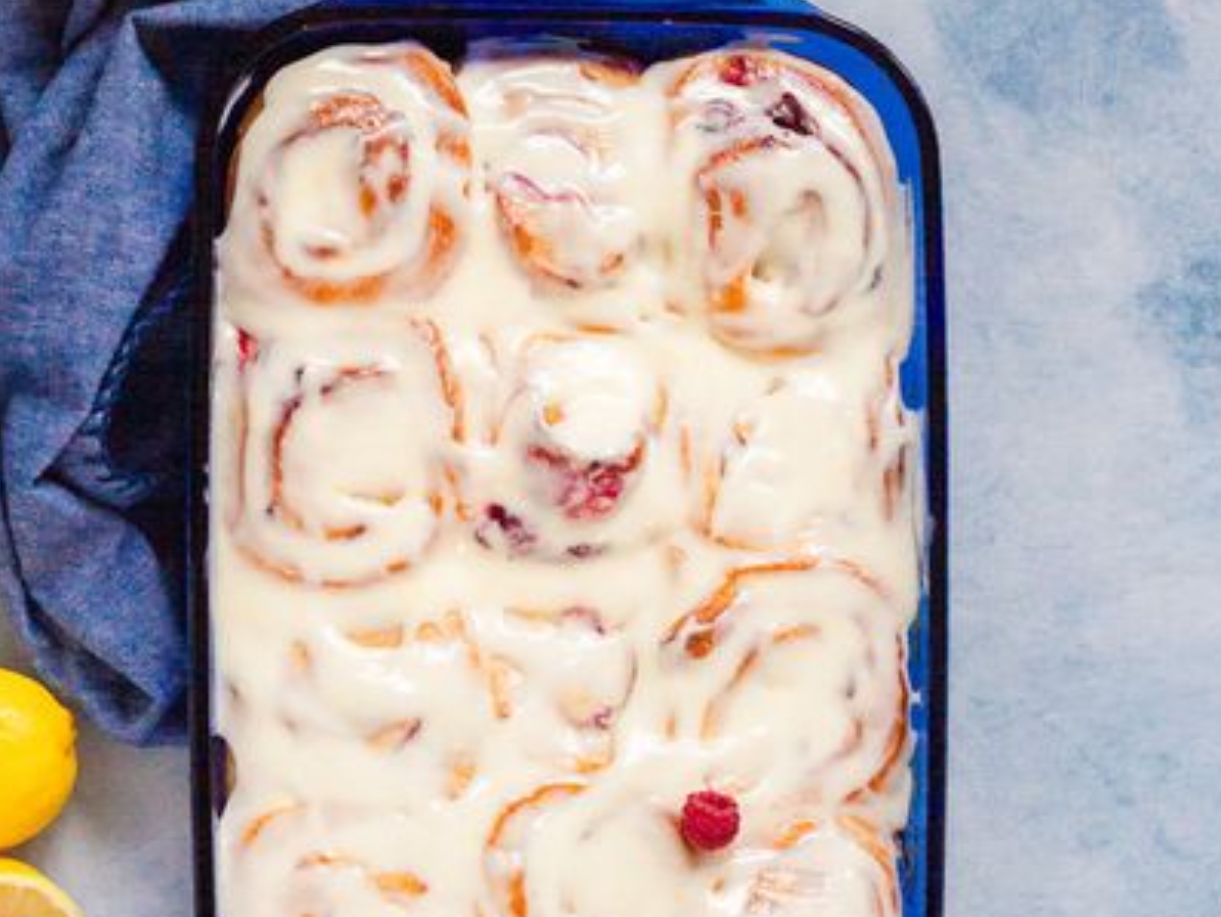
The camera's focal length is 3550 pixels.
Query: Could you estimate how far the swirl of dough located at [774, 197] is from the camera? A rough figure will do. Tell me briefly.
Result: The swirl of dough located at [774, 197] appears at a camera distance of 105 cm.
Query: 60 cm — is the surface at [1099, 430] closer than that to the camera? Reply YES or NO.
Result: NO
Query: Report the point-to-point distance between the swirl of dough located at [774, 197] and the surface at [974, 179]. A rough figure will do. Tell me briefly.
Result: Straight-line distance, the swirl of dough located at [774, 197] to the surface at [974, 179]: 15 cm.
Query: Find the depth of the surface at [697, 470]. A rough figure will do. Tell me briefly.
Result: The surface at [697, 470] appears at a camera distance of 106 cm.
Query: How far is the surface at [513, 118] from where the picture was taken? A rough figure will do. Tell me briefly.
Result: The surface at [513, 118] lies at roughly 106 cm from the camera.
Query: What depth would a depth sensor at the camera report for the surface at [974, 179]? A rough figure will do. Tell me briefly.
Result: The distance between the lens and the surface at [974, 179] is 118 cm.
